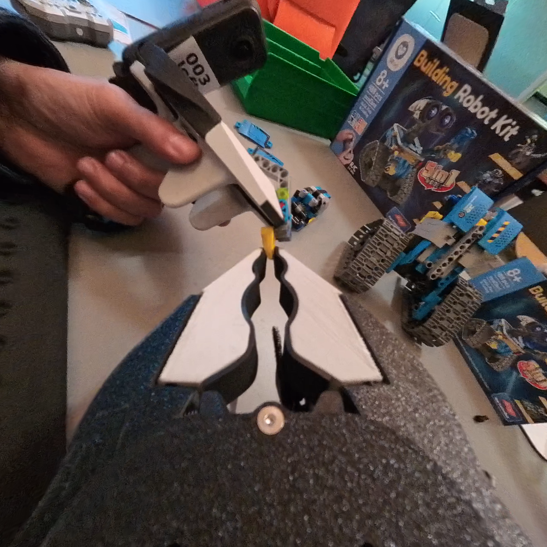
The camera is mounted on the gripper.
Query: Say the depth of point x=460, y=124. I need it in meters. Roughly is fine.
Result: Maybe 0.34 m.
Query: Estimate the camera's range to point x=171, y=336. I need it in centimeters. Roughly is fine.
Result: Roughly 8 cm.
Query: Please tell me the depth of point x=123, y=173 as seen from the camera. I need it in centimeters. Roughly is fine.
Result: Depth: 16 cm.
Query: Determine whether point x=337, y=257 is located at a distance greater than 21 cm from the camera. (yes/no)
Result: yes
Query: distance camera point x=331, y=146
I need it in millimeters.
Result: The camera is 545 mm from point x=331, y=146.
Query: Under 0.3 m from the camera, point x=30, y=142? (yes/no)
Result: yes
